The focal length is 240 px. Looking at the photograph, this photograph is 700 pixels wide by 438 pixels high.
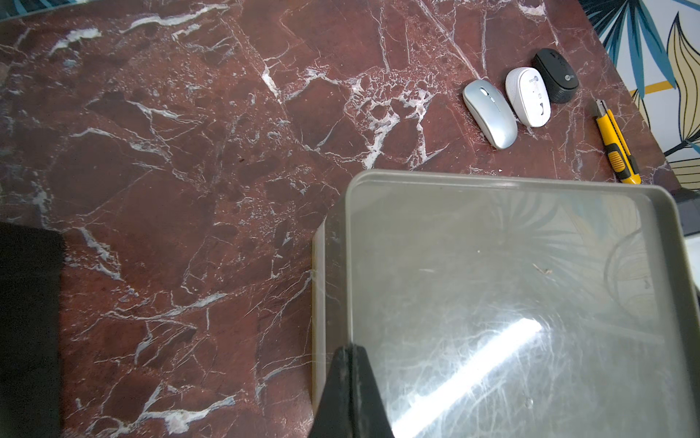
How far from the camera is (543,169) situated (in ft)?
1.355

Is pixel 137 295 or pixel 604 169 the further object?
pixel 604 169

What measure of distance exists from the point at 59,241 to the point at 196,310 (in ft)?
0.485

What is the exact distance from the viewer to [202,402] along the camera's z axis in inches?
10.26

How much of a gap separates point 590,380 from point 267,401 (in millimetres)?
286

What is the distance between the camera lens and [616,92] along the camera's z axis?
48.5 cm

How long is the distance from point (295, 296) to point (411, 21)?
0.432 m

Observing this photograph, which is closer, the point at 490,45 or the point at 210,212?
the point at 210,212

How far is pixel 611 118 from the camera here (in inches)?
17.46

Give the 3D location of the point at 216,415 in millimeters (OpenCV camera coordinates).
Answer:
(-142, 198, 262)

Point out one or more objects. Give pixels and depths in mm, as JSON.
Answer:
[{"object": "white mouse", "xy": [528, 97], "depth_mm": 394}, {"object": "black mouse", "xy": [556, 76], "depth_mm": 415}, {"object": "silver mouse", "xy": [490, 113], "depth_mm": 375}]

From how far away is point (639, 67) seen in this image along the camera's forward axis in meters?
0.507

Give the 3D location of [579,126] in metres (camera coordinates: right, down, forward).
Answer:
(0.421, -0.155, 0.448)

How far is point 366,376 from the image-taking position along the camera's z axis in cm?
7.7

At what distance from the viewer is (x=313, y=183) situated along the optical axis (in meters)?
0.323

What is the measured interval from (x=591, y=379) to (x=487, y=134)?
33.3cm

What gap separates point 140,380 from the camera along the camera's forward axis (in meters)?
0.252

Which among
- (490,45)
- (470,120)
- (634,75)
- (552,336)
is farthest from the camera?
(634,75)
